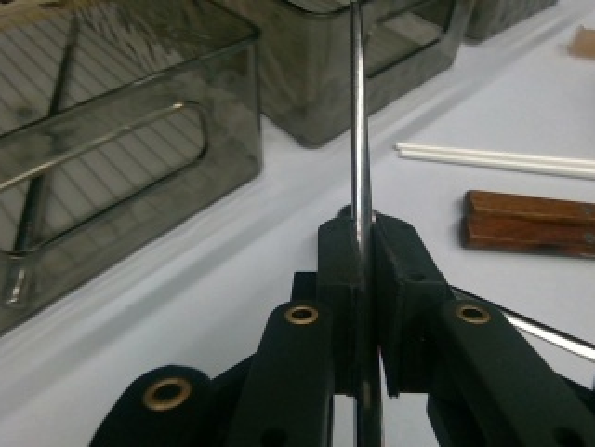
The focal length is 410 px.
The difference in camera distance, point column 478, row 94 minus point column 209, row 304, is 97 millimeters.
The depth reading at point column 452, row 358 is 63 millimeters.
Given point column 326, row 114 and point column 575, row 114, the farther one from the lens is point column 575, row 114.
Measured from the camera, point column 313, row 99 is 210 millimeters away.
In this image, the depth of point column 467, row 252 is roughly 193 millimeters.
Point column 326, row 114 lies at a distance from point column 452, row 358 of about 178 millimeters.
